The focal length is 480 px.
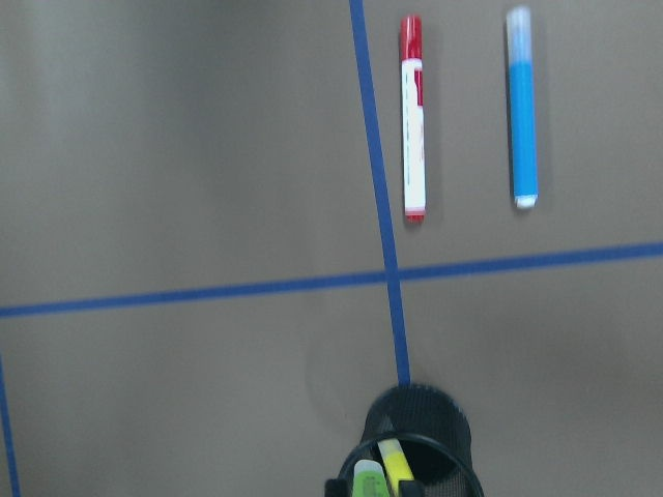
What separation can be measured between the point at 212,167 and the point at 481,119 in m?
0.22

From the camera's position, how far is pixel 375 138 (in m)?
0.37

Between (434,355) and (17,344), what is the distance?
1.305 ft

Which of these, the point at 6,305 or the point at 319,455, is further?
the point at 6,305

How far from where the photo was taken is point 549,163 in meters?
0.34

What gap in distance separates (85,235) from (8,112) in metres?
0.14

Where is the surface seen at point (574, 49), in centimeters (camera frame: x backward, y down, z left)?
(-33.5, -13.9, -17.0)

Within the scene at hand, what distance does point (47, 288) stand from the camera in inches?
17.76

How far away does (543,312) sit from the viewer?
35.3cm

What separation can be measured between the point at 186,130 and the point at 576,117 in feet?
1.00

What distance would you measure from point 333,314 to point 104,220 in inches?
8.86

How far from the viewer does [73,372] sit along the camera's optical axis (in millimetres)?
452

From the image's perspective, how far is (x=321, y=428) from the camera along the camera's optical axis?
39.8 centimetres

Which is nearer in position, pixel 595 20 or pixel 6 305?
pixel 595 20

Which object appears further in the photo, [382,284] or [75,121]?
[75,121]

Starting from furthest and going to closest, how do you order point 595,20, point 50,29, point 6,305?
point 6,305 → point 50,29 → point 595,20

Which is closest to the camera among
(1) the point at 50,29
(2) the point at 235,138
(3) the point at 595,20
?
(3) the point at 595,20

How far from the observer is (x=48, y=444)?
46.4cm

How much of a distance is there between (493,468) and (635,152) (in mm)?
255

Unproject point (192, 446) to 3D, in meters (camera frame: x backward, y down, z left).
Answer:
(-0.428, 0.179, 0.125)

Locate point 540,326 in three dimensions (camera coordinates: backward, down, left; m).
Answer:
(-0.354, 0.059, -0.154)

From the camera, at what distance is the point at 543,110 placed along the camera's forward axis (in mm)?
343

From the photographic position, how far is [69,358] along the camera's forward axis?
17.76 inches
